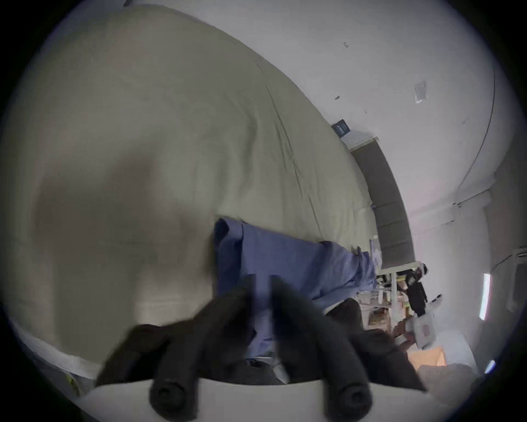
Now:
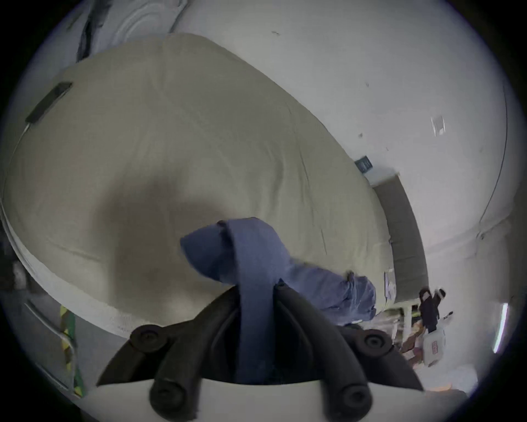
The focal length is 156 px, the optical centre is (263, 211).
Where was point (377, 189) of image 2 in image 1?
[355, 153]
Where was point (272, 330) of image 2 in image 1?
on the gripper
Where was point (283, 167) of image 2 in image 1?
[257, 123]
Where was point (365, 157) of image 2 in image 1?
[341, 120]
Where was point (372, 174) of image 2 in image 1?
[349, 139]
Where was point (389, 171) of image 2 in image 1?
[367, 135]
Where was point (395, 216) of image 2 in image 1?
[376, 181]
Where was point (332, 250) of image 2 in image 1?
[324, 222]
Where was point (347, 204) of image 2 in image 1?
[330, 168]
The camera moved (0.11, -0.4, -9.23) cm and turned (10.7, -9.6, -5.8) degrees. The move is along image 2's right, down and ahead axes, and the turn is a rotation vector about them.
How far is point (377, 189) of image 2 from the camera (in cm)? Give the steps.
In image 1: (355, 153)
Lens distortion: too large to triangulate
Depth by eye ≈ 129.0 cm
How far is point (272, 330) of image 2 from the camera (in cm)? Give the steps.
In image 1: it moves with the camera, so can't triangulate
Depth by eye ≈ 7.6 cm
